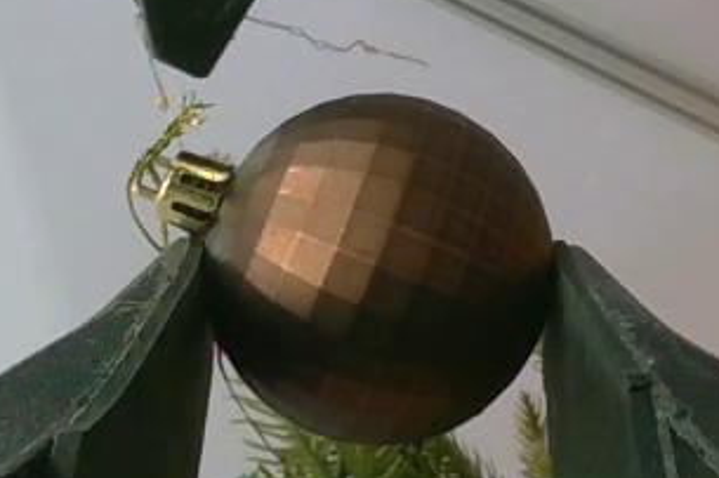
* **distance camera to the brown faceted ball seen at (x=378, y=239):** 11.9 centimeters
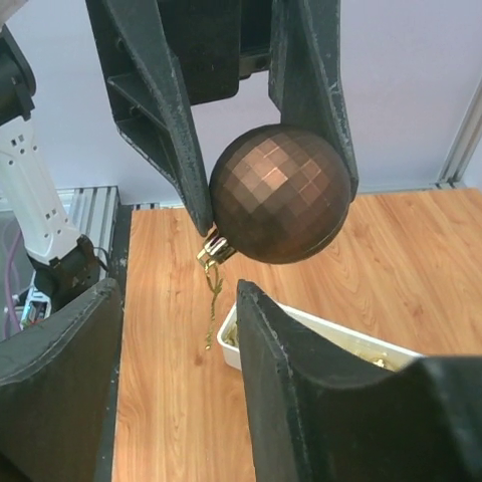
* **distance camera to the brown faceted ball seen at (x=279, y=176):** 12.8 centimeters
